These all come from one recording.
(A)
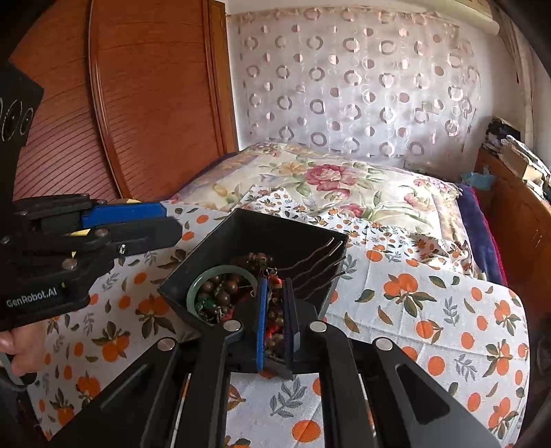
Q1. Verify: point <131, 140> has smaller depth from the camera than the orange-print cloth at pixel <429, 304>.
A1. no

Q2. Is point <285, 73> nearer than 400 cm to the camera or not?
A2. yes

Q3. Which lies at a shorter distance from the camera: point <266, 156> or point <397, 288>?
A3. point <397, 288>

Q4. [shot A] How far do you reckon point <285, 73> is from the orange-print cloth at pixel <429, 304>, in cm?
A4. 208.8 cm

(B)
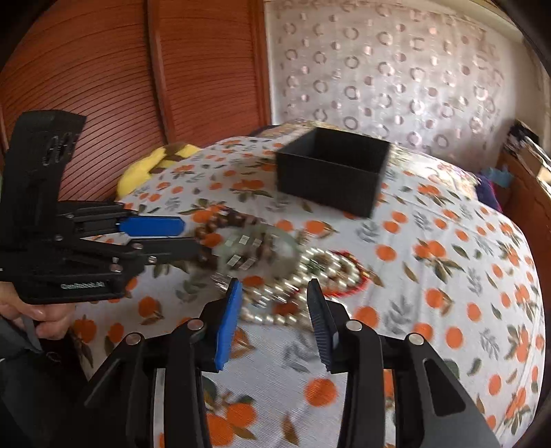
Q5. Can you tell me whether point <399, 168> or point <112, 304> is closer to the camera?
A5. point <112, 304>

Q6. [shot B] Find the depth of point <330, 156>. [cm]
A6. 31.7 cm

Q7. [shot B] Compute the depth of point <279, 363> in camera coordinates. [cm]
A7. 12.5 cm

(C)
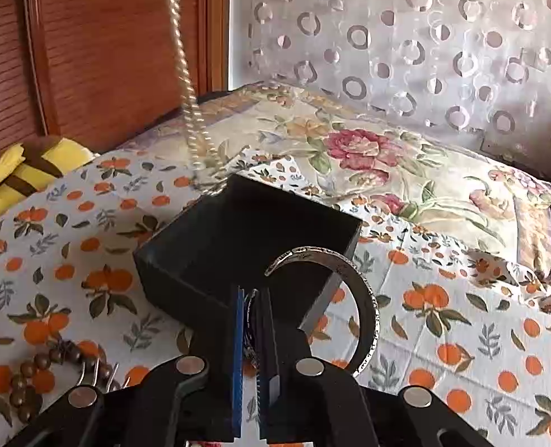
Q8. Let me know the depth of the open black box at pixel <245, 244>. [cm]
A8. 32.2 cm

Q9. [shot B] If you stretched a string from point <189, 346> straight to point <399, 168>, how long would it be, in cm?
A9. 38.5 cm

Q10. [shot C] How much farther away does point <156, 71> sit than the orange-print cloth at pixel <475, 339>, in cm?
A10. 83.0 cm

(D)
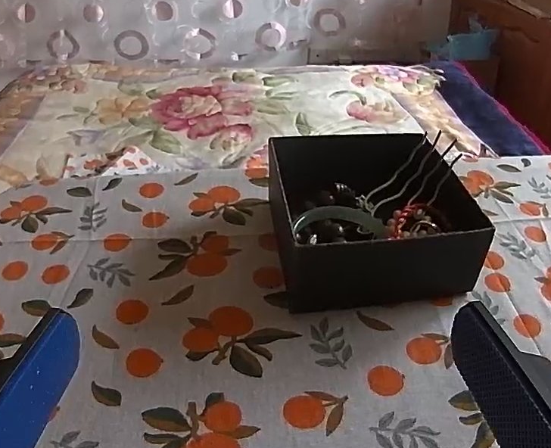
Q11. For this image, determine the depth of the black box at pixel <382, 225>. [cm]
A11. 31.9 cm

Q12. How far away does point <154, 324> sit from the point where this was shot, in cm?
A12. 27.7 cm

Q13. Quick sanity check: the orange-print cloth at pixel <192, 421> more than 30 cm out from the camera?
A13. no

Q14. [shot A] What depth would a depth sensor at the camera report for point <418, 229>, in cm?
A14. 66.5 cm

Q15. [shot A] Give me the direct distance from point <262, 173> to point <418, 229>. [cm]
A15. 77.3 cm

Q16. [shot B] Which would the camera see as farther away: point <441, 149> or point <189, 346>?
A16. point <441, 149>

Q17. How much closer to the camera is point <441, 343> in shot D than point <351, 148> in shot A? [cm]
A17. 152.8 cm

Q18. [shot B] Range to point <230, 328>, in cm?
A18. 8.3 cm

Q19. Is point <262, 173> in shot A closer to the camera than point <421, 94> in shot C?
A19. yes

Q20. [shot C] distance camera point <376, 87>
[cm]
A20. 190.7 cm

